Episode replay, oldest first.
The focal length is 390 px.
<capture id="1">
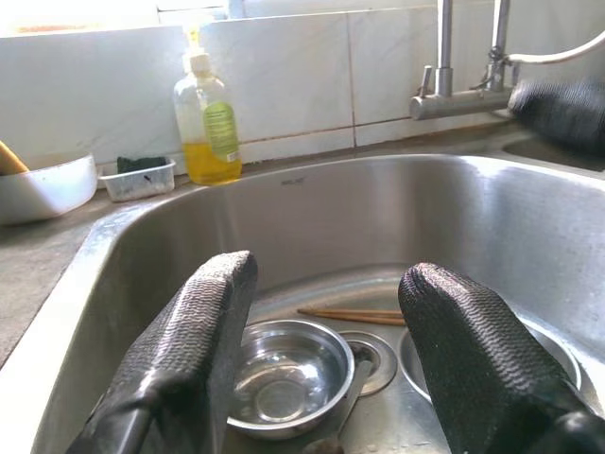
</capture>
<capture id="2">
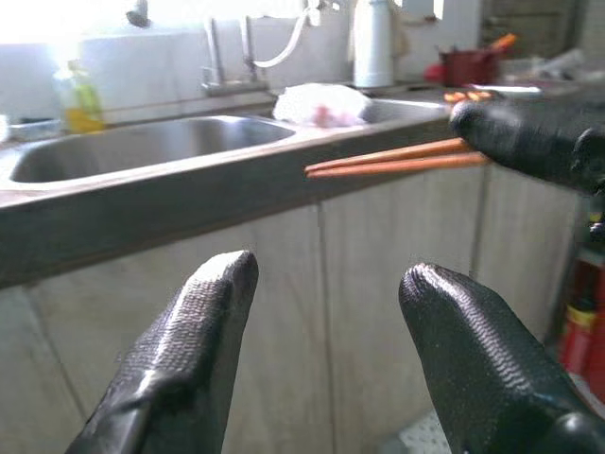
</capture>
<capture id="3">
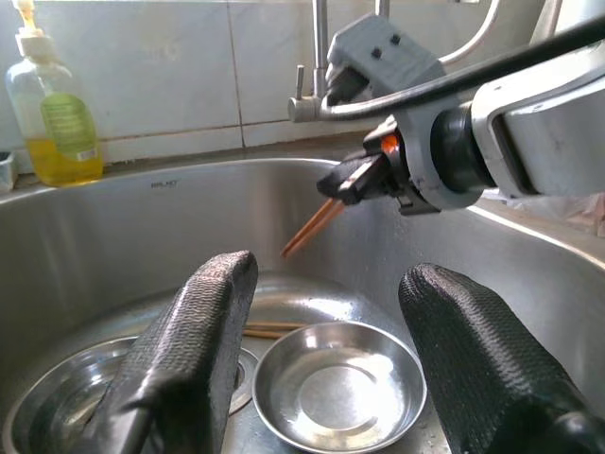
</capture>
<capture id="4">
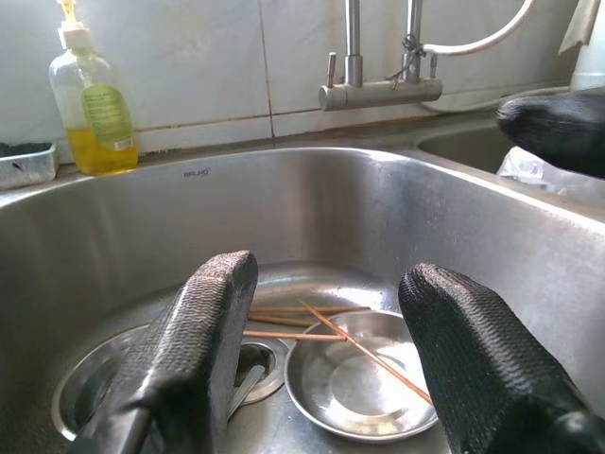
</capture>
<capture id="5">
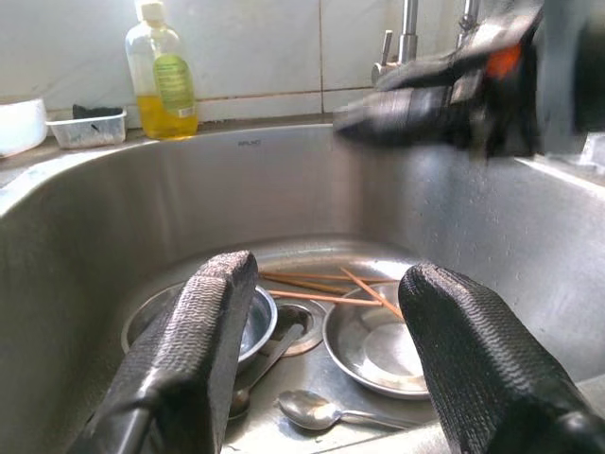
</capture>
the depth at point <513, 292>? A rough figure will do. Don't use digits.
Thirty-six centimetres.
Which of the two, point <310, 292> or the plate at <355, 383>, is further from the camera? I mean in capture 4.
Point <310, 292>.
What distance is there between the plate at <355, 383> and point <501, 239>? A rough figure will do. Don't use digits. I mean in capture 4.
Twenty centimetres.
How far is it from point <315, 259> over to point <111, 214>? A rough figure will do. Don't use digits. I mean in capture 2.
Thirty-one centimetres.
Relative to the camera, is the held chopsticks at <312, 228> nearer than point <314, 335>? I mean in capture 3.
Yes.
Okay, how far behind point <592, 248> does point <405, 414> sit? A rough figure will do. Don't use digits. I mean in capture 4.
Ten centimetres.
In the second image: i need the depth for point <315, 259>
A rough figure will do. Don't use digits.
Sixty-two centimetres.
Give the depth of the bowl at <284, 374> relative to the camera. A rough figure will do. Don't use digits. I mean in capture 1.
Forty-two centimetres.
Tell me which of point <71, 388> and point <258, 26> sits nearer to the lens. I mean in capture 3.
Point <71, 388>.
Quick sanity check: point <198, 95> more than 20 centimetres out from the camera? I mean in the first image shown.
Yes.
